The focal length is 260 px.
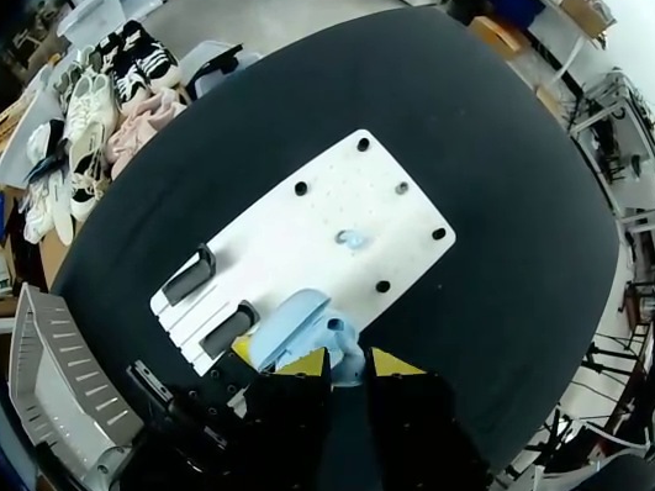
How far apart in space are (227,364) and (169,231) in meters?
0.189

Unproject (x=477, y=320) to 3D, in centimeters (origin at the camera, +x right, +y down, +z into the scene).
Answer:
(17.1, 8.6, 25.4)

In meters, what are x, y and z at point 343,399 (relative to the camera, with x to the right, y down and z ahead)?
(0.014, 0.157, 0.233)

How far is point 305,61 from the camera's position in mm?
283

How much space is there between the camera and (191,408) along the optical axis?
112 mm

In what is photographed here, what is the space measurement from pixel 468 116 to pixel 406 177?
0.154 metres

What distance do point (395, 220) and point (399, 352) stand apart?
135 mm

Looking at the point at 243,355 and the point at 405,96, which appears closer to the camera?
the point at 243,355

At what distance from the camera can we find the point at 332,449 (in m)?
0.223

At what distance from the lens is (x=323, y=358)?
98mm

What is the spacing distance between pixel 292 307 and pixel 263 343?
2.2 centimetres

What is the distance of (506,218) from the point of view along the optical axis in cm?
27.3

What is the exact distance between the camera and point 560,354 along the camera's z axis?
25.6 cm

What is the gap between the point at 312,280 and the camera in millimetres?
239

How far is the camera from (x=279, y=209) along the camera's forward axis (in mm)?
246

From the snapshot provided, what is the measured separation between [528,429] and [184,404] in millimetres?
459

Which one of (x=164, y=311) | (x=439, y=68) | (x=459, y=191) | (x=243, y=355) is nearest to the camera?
(x=243, y=355)

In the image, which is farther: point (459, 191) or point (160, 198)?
point (459, 191)

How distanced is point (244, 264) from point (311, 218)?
77 mm

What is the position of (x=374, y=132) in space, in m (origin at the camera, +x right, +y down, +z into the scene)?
(0.051, -0.129, 0.272)

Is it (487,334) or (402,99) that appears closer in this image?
(487,334)

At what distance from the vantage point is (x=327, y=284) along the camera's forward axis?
0.240 m

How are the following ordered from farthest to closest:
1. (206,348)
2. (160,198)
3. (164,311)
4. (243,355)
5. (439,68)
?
1. (439,68)
2. (160,198)
3. (164,311)
4. (206,348)
5. (243,355)
